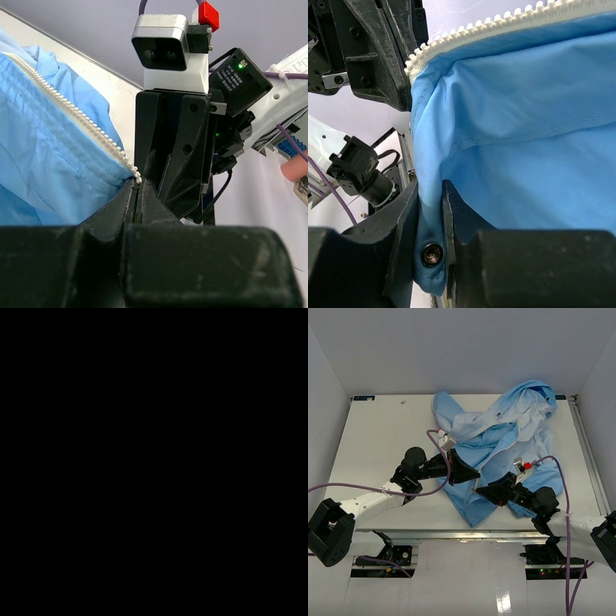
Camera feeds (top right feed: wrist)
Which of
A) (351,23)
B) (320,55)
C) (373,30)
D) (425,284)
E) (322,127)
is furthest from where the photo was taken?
(322,127)

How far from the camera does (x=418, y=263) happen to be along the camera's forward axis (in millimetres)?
102

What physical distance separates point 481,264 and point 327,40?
201 mm

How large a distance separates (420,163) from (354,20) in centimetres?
10.8

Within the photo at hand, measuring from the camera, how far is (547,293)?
0.098 ft

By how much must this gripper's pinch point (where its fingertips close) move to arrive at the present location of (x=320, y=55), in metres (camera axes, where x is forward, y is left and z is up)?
(0.093, 0.124, 0.117)

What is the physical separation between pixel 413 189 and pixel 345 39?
0.363ft

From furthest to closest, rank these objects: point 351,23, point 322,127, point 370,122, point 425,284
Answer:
point 370,122 > point 322,127 > point 351,23 > point 425,284

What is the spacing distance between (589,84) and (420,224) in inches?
6.31

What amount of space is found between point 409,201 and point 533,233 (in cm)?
7.8

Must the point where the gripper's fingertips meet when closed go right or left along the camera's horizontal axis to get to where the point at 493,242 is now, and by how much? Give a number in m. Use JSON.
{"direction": "right", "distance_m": 0.022}

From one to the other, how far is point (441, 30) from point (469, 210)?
0.714 meters

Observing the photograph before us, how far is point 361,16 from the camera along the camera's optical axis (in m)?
0.129

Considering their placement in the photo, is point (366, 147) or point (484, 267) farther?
point (366, 147)

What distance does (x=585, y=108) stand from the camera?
0.204m

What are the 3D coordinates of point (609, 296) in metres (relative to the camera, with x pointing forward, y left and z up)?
(0.030, -0.017, -0.017)

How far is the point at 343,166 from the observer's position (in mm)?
429

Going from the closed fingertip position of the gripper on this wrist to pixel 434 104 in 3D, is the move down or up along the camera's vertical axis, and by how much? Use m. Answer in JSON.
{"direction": "up", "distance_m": 0.044}

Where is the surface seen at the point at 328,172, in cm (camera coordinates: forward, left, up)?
(42.9, 23.8, -3.3)

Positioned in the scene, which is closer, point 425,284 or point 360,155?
point 425,284

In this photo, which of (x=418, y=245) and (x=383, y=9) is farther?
(x=383, y=9)

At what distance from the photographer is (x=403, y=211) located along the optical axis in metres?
0.094

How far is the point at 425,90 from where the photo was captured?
0.128 metres

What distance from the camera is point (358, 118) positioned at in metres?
0.740

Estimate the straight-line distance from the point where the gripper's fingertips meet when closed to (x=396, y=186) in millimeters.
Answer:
406

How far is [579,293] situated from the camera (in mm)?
30

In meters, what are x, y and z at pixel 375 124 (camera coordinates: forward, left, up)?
(0.768, 0.270, 0.091)
